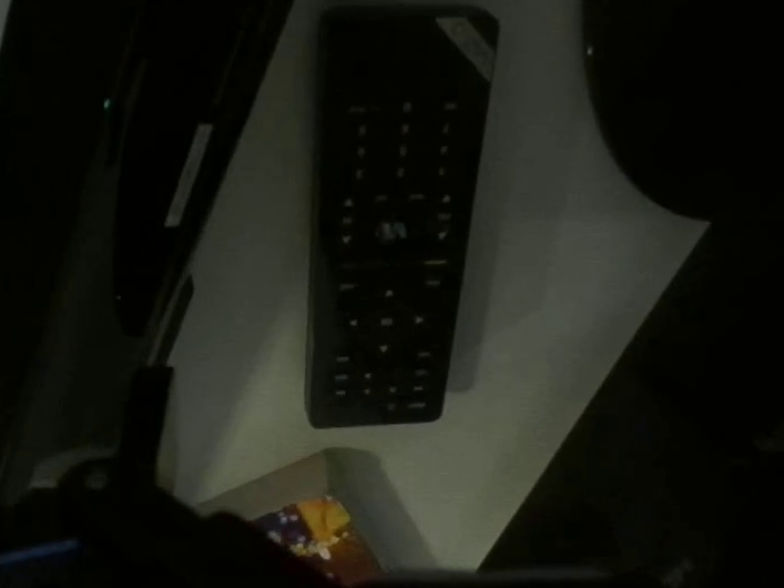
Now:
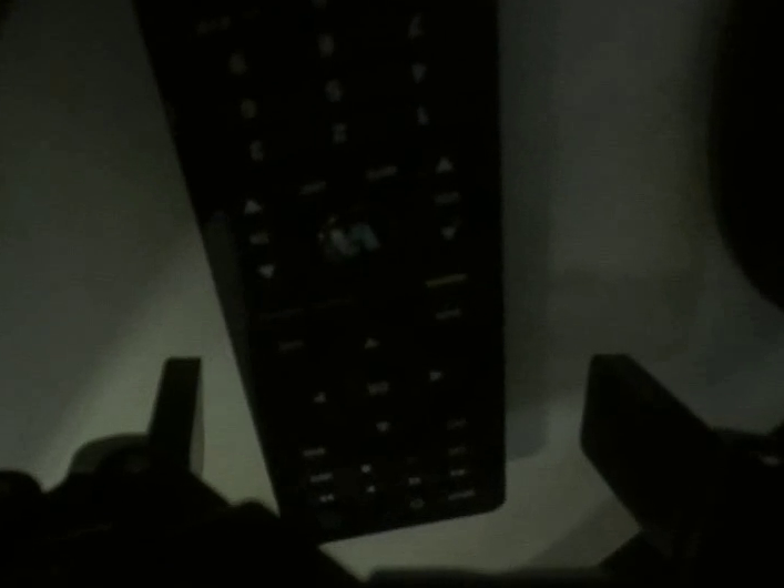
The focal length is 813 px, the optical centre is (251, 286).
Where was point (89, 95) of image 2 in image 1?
[257, 153]
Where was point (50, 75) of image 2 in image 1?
[237, 147]
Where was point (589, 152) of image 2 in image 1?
[529, 132]
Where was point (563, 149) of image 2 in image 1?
[514, 133]
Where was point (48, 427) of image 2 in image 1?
[252, 353]
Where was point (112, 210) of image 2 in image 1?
[275, 212]
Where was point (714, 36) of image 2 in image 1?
[579, 58]
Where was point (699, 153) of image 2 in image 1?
[593, 120]
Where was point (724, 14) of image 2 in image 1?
[580, 46]
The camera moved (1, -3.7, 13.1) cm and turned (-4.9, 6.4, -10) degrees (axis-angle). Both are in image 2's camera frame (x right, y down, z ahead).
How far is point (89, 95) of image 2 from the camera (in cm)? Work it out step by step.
In image 1: (257, 153)
Lens distortion: small
Without the rotation = (257, 153) rotated by (4.9, -6.4, 10) degrees = (195, 75)
Parallax in x = 195 − 89 = 106 px
Pixels from centre = 195 − 251 = -56 px
Depth = (focal length × move right − pixels from centre × move ahead) / parallax = (813 × 1 − (-56) × 13.1) / 106 = (813 − (-733.6)) / 106 = 1546.6 / 106 = 14.6 cm
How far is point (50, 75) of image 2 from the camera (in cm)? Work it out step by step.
In image 1: (237, 147)
Lens distortion: small
Without the rotation = (237, 147) rotated by (4.9, -6.4, 10) degrees = (176, 65)
Parallax in x = 176 − 50 = 126 px
Pixels from centre = 176 − 251 = -75 px
Depth = (focal length × move right − pixels from centre × move ahead) / parallax = (813 × 1 − (-75) × 13.1) / 126 = (813 − (-982.5)) / 126 = 1795.5 / 126 = 14.2 cm
